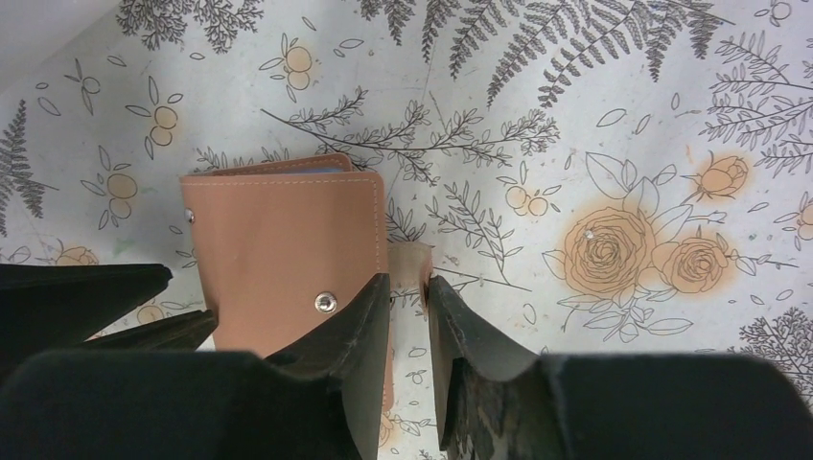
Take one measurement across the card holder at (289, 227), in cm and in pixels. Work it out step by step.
Actual size ≈ 7.8 cm
Opposite edges: (199, 271), (385, 233)
Size in pixels = sqrt((385 - 199)^2 + (271 - 233)^2) = 190 px
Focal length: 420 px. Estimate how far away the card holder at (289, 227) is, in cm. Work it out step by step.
Distance = focal length * actual size / size in pixels = 420 * 7.8 / 190 = 17.2 cm
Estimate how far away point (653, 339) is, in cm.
19.2
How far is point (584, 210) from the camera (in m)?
0.178
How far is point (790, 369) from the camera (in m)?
0.195
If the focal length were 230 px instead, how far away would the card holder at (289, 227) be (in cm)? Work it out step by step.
Distance = focal length * actual size / size in pixels = 230 * 7.8 / 190 = 9.4 cm
